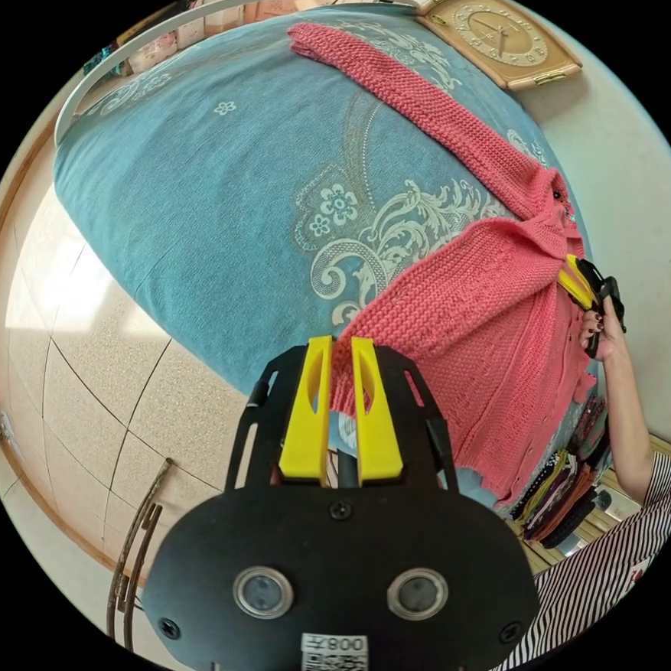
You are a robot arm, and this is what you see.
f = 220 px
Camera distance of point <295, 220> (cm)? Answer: 17.9 centimetres
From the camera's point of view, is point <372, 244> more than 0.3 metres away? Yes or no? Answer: no
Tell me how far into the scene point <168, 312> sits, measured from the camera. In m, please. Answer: 0.163 metres
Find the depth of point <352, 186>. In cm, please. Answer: 18.8 centimetres
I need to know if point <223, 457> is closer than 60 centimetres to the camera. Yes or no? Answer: no
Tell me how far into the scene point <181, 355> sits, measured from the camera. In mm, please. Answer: 657 millimetres
